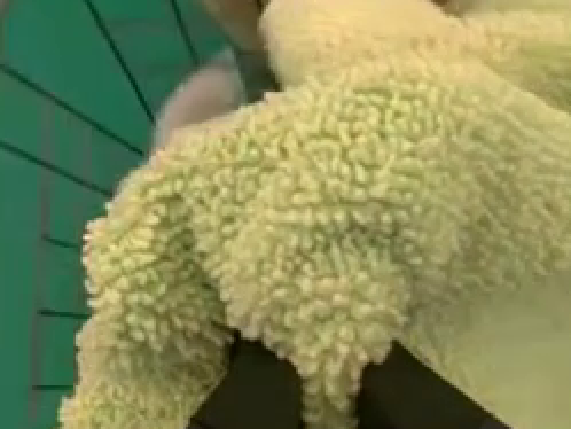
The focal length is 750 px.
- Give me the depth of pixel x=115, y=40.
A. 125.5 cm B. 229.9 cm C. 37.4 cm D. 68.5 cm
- C
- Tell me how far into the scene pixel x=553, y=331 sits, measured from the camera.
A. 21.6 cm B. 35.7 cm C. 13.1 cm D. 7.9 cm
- C
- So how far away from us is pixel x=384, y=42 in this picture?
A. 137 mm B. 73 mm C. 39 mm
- A
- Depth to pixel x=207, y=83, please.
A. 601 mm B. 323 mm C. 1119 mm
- B
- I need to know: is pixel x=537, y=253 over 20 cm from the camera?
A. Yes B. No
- B
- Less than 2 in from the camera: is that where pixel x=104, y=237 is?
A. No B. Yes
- A
